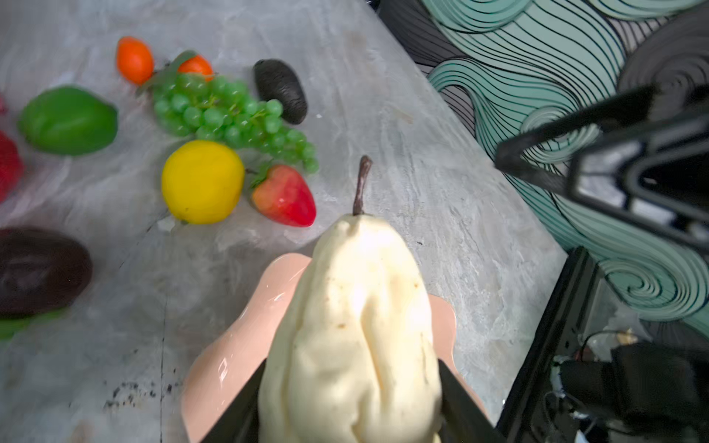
the cream knobbly pear-shaped fruit at (350, 383) is the destination; in depth from the camera, the strawberry at (281, 197) goes closer
Vertical direction of the strawberry at (281, 197) from the cream knobbly pear-shaped fruit at (350, 383) in the frame: up
